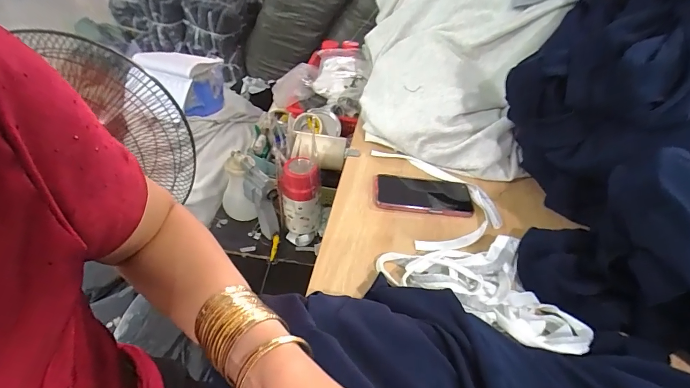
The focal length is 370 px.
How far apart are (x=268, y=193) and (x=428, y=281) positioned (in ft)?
1.65

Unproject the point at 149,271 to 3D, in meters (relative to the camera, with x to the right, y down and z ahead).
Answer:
(-0.161, 0.064, 0.304)

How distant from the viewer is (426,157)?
66.8cm

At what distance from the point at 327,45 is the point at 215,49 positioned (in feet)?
4.19

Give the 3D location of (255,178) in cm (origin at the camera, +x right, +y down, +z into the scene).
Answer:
(-21.1, -3.6, 86.7)

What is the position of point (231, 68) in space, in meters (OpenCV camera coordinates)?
(-0.750, -0.824, 2.426)

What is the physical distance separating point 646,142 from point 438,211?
283 mm

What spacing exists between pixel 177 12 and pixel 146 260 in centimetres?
247.6

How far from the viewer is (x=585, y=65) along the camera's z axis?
493 mm

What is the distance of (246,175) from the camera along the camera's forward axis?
88.4 centimetres

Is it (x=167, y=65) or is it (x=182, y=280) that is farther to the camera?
(x=167, y=65)

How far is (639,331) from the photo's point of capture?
16.80 inches

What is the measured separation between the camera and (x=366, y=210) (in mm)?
594

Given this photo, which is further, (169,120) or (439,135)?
(169,120)

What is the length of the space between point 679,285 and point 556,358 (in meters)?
0.14

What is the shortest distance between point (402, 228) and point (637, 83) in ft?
1.12

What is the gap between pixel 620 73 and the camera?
17.65 inches

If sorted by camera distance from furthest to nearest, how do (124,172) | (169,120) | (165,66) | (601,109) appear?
(165,66), (169,120), (601,109), (124,172)

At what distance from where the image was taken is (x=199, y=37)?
2.31 metres

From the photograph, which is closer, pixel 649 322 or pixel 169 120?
pixel 649 322

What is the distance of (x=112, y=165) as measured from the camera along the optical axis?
22.7 centimetres

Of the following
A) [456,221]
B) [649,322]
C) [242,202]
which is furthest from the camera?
[242,202]

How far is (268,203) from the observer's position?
36.17 inches
